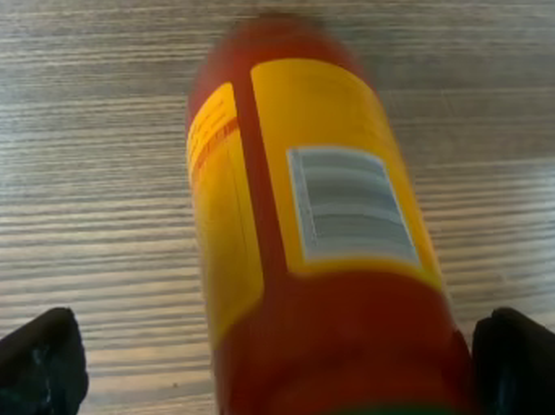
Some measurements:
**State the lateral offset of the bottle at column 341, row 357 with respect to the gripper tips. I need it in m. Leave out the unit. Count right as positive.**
0.009

